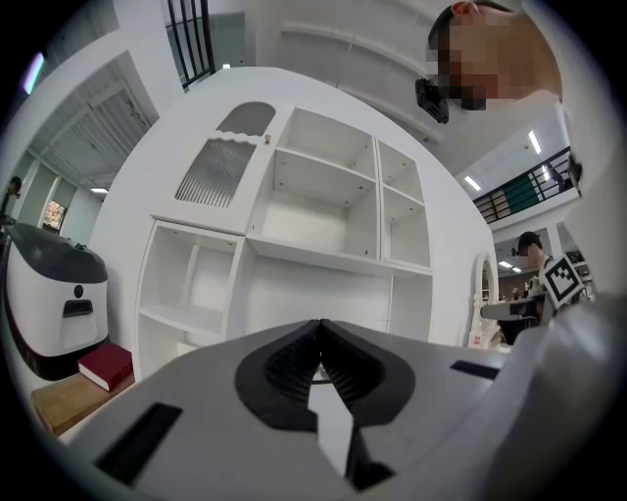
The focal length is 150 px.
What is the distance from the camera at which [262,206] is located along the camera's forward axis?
48.2cm

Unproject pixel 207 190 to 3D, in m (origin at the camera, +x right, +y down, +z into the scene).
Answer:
(-0.297, -0.162, 0.332)

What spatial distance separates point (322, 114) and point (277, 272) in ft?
2.47

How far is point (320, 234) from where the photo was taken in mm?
673

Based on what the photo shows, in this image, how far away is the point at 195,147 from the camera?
344mm

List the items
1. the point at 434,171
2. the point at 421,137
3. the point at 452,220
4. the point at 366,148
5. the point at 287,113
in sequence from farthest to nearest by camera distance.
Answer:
the point at 421,137 > the point at 434,171 > the point at 452,220 > the point at 366,148 > the point at 287,113

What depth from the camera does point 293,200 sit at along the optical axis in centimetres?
67.3

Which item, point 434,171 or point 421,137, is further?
point 421,137

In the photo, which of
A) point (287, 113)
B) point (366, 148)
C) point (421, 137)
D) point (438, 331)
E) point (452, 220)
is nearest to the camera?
point (287, 113)

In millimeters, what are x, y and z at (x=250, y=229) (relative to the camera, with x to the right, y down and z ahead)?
(-182, -56, 383)

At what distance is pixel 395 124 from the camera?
121.0cm

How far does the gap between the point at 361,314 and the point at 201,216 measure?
751 mm

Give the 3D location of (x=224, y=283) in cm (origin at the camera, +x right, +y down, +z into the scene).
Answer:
(-40.4, 14.8, 58.2)

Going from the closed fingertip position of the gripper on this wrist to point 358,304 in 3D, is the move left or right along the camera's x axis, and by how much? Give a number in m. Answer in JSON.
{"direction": "right", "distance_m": 0.196}

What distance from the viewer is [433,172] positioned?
3.662 ft

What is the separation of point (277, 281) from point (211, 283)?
303 mm

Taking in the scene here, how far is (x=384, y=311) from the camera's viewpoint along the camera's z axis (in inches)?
27.81

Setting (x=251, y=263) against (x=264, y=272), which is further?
(x=264, y=272)

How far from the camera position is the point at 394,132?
3.726ft

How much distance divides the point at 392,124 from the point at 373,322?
1.85 m

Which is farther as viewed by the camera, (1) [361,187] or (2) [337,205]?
(2) [337,205]

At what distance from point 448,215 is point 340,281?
1145 millimetres

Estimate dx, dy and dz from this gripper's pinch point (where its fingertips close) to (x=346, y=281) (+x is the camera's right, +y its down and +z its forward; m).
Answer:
(0.137, 0.101, 0.594)

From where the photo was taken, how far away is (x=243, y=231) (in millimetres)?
338

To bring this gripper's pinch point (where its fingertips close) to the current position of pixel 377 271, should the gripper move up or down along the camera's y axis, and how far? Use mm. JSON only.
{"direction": "down", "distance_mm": 37}

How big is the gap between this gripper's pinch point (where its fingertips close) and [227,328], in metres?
0.31

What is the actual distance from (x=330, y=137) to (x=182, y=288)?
3.141 ft
